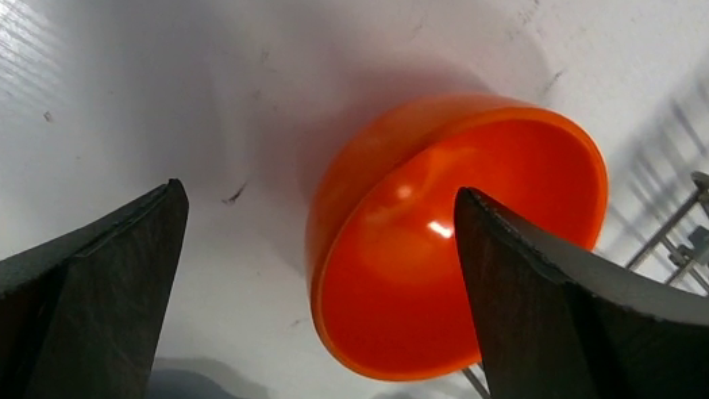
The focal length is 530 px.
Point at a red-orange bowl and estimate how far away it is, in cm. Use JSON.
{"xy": [390, 313], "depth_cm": 20.3}
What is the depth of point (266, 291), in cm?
22.7
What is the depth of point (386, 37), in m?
0.193
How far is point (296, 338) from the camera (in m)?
0.247
